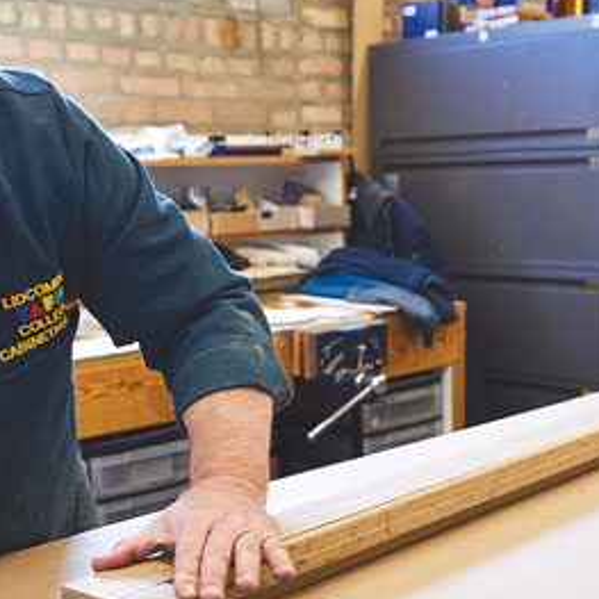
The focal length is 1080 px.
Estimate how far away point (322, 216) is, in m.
3.740
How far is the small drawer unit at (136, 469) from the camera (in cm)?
282.6
